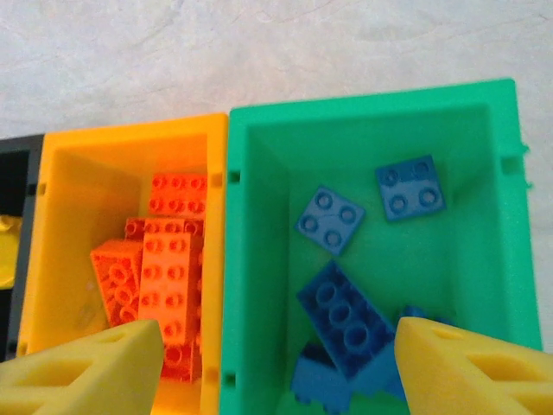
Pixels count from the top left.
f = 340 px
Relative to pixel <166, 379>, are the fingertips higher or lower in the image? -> higher
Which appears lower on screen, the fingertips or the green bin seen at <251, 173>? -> the fingertips
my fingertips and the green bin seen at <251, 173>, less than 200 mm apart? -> yes
